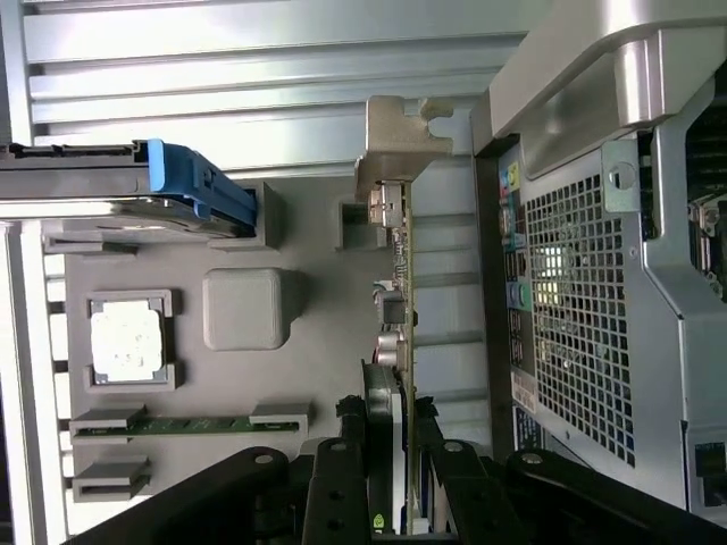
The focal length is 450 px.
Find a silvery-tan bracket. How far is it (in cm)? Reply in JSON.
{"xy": [402, 147], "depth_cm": 12.2}
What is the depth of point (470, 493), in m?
0.085
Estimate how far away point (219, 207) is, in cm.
18.9
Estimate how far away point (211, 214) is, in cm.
18.8
